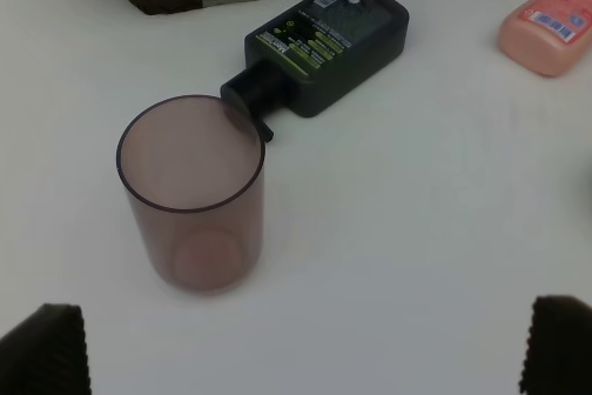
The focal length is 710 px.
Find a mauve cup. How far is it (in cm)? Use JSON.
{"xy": [192, 152], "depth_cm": 37.6}
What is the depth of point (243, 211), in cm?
33.6
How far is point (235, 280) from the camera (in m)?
0.39
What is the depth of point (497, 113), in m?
0.48
